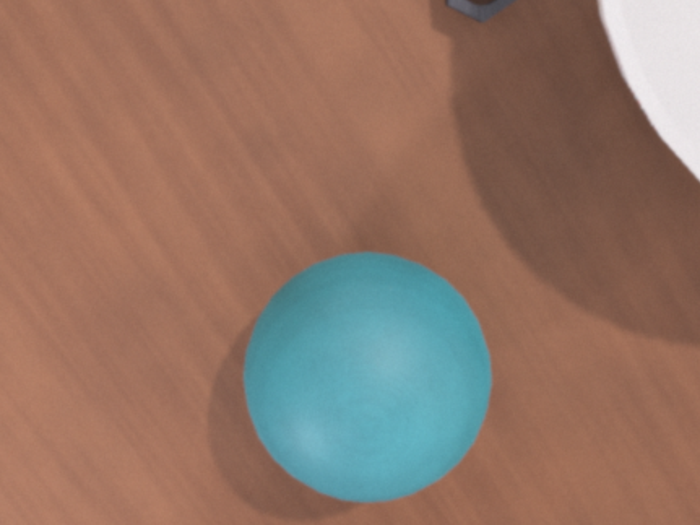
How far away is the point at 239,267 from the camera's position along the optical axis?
0.234m

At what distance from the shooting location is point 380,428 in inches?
7.20

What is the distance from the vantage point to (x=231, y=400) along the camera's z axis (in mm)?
244

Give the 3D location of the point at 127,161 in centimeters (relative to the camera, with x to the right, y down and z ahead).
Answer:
(-5.7, -2.6, 22.7)

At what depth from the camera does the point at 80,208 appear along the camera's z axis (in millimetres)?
231

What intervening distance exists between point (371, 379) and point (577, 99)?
9.0cm

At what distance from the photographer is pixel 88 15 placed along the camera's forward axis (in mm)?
218

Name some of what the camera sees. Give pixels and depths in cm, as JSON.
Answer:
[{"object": "ball", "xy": [367, 377], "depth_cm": 18.2}]

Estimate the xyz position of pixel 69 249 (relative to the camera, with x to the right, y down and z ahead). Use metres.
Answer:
(-0.073, -0.003, 0.234)

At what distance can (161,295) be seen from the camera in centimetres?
23.6

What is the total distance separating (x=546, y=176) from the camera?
226 mm

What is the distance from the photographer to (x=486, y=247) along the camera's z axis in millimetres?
231
